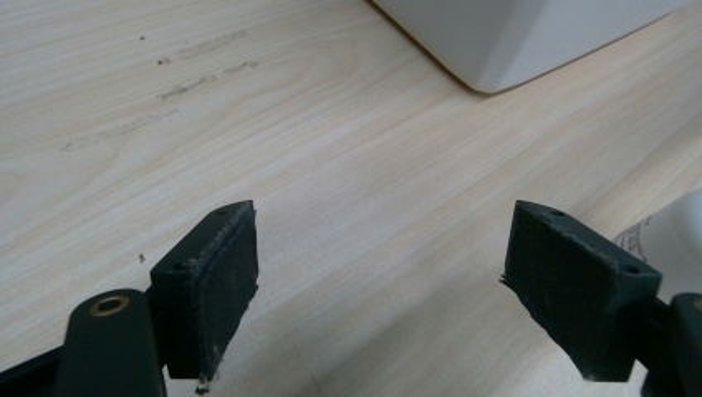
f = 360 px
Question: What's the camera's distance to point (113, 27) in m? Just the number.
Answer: 0.195

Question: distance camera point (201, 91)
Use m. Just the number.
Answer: 0.176

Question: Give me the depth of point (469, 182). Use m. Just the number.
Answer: 0.160

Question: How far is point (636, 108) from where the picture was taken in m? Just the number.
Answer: 0.195

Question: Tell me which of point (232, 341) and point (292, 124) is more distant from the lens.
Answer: point (292, 124)

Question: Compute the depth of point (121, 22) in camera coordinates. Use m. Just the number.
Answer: 0.198

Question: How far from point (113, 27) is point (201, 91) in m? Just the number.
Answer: 0.073

